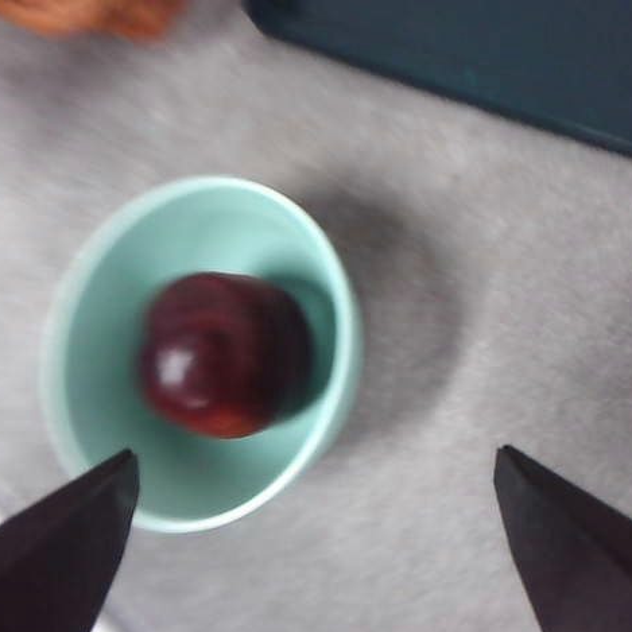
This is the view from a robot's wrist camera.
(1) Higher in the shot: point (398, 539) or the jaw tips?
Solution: The jaw tips are higher in the shot.
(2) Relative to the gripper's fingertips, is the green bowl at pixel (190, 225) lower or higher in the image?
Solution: In the image, the green bowl at pixel (190, 225) appears higher than the gripper's fingertips.
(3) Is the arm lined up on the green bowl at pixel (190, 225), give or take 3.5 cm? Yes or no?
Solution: no
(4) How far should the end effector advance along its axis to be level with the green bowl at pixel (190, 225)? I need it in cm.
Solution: The green bowl at pixel (190, 225): 13.6 cm.
